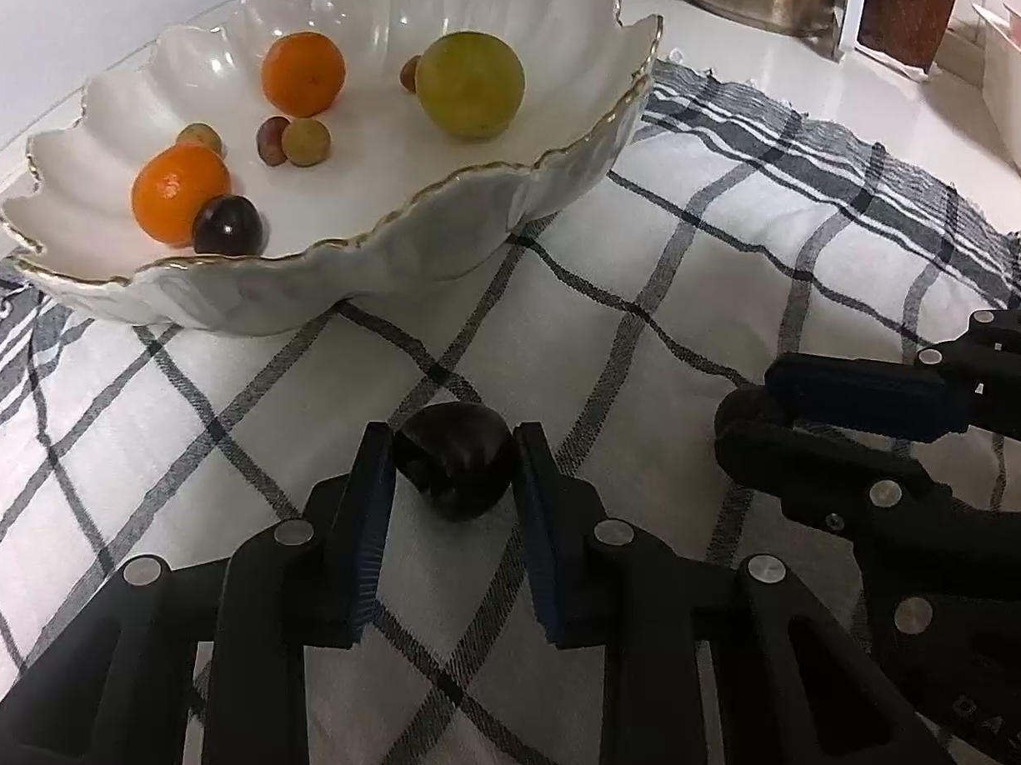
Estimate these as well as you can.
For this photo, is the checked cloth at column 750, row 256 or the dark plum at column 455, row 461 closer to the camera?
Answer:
the dark plum
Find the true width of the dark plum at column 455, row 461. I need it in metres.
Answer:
0.026 metres
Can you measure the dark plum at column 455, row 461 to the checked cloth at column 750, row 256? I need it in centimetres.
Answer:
14.1 centimetres
